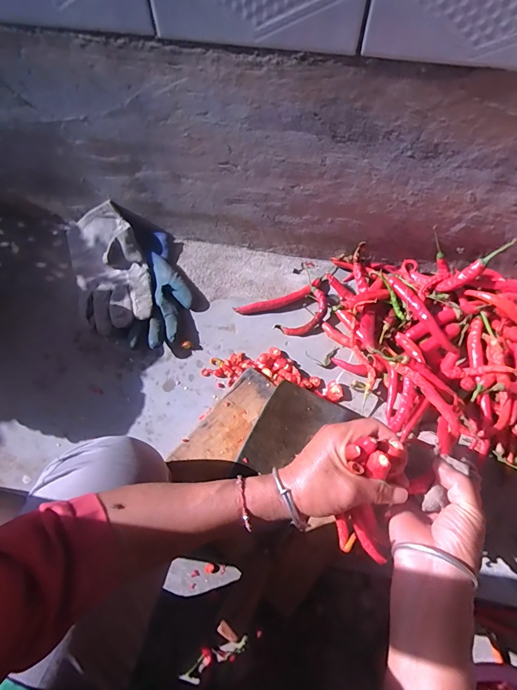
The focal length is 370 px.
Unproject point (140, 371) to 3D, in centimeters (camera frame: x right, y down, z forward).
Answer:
(-18.8, 4.1, 58.8)

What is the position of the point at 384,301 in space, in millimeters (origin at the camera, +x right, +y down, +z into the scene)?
(198, -69, 580)

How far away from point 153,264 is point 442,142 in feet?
1.49

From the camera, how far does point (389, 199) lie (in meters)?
0.51

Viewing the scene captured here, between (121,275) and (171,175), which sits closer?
(171,175)

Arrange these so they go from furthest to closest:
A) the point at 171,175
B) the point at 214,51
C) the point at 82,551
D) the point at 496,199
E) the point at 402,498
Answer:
the point at 171,175 > the point at 496,199 > the point at 214,51 > the point at 402,498 > the point at 82,551

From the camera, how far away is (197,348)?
23.20 inches

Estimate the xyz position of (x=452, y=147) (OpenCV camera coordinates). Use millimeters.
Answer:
(227, -231, 434)

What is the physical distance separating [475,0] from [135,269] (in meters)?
0.53

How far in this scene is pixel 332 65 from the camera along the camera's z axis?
0.38 metres

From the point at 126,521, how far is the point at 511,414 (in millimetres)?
482

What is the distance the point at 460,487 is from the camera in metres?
0.32

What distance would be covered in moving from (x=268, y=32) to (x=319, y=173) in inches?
6.50

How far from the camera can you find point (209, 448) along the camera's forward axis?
51.2 centimetres

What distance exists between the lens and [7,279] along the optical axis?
66.5 cm

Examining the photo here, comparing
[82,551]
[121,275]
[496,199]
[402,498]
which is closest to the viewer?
[82,551]

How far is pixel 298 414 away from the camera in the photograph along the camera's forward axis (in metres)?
0.52

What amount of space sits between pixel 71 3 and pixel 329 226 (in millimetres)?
405

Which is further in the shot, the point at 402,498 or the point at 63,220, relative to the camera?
the point at 63,220

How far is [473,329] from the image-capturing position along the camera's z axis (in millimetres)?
551

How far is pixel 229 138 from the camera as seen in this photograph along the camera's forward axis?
0.48m

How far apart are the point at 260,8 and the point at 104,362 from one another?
0.49 m

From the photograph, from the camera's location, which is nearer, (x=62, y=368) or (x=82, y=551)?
(x=82, y=551)
